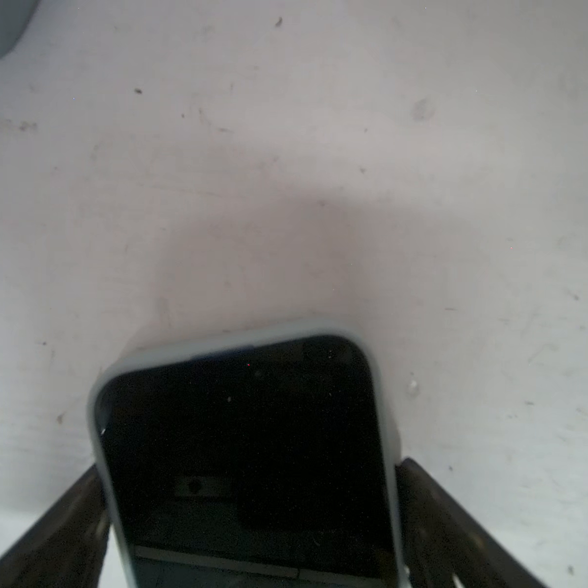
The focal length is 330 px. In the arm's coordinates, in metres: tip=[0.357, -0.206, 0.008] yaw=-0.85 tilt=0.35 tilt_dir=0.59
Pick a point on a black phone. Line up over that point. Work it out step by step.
Black phone: pixel (247, 447)
Spot straight below the gripper: (252, 474)
Error right in the picture ≈ -0.002 m
Error up in the picture ≈ 0.015 m
Picture right, in the arm's axes = (cos(yaw), sin(yaw)) = (cos(-0.85), sin(-0.85)) = (0.660, -0.751)
Picture up, in the arm's axes = (-sin(yaw), cos(yaw)) = (0.751, 0.660)
Move = error right × picture right + error up × picture up = -0.002 × (0.660, -0.751) + 0.015 × (0.751, 0.660) = (0.010, 0.011) m
New position = tip + move = (0.357, -0.206) + (0.010, 0.011) = (0.367, -0.195) m
Length of the move = √(0.010² + 0.011²) = 0.015 m
Lined up before the move (within 0.02 m)? 0.015 < 0.02, so yes
